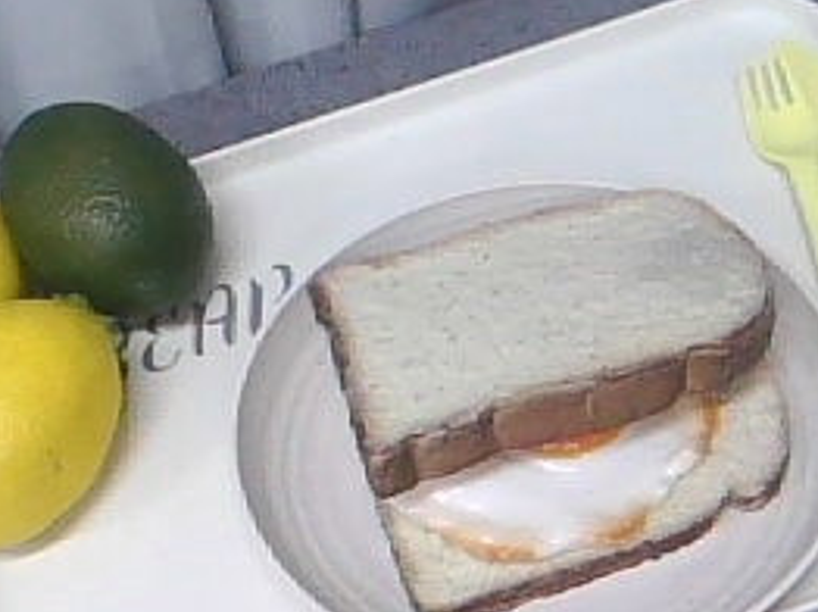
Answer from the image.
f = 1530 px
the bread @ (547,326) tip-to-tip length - 139 mm
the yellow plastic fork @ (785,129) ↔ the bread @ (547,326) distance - 164 mm
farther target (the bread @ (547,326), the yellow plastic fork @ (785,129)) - the yellow plastic fork
